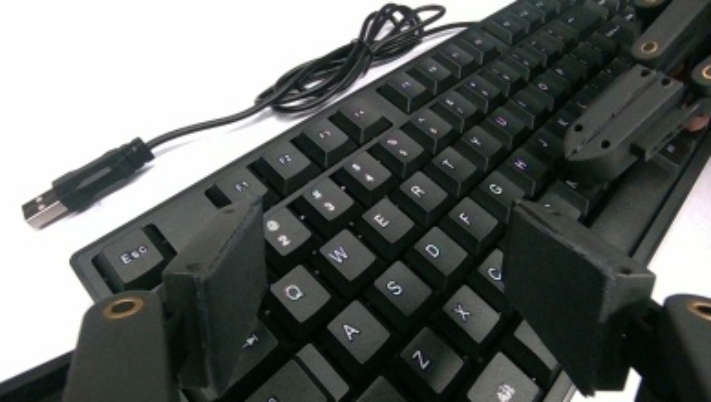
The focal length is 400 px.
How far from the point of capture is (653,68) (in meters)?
0.14

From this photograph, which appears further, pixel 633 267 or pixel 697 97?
pixel 697 97

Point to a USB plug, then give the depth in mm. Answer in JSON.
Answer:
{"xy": [50, 205], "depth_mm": 137}

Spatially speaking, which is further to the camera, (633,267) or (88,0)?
(88,0)

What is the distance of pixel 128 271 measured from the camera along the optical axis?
0.365ft

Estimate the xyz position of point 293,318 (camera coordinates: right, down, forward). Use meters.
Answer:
(-0.017, 0.033, 0.111)

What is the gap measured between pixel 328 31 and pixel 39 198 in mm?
165

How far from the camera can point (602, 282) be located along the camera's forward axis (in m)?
0.06

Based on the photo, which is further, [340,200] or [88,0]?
[88,0]

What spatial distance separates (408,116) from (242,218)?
0.10 meters

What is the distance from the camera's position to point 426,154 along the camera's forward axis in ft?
0.51

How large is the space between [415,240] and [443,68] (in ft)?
0.30

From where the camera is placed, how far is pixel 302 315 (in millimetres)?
111

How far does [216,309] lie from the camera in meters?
0.07

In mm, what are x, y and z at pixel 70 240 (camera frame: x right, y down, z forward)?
(-100, 14, 137)

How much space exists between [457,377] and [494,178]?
2.95 inches

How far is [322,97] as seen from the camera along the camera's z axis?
0.604 feet

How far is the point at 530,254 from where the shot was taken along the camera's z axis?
0.276 feet
